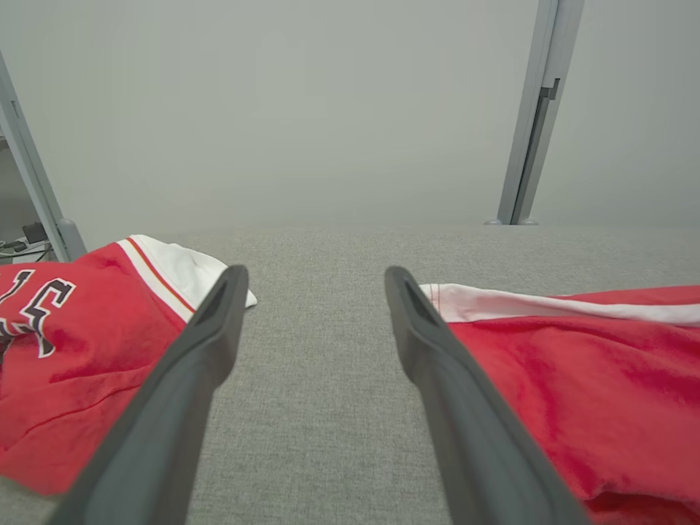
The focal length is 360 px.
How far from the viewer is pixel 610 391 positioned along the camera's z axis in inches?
7.68

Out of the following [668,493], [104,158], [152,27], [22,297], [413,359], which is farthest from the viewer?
[104,158]

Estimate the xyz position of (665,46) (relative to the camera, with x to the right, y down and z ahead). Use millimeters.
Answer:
(507, -347, 566)

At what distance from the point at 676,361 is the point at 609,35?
59.1 cm

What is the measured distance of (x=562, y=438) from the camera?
0.173 m

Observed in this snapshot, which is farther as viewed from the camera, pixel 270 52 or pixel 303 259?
pixel 270 52

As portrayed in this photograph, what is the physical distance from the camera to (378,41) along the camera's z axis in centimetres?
58.4

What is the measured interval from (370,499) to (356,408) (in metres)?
0.048

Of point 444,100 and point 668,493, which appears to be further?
point 444,100

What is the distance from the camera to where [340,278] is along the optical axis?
13.07 inches

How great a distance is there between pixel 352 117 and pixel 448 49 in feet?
0.630

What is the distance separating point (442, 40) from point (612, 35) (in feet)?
0.878

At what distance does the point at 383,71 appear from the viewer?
0.607m

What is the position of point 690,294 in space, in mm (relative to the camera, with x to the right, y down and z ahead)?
(223, 21, 240)

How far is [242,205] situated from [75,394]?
0.623 metres

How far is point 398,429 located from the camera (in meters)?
0.206

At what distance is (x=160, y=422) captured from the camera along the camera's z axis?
62 mm

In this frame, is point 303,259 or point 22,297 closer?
point 22,297

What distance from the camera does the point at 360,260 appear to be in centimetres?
35.6

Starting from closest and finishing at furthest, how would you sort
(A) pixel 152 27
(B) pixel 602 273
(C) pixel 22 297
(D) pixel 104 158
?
(C) pixel 22 297, (B) pixel 602 273, (A) pixel 152 27, (D) pixel 104 158

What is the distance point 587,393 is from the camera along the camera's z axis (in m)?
0.194

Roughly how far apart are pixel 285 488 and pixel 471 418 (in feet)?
0.516

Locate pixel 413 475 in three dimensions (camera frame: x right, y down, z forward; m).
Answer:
(0.032, 0.110, 0.188)
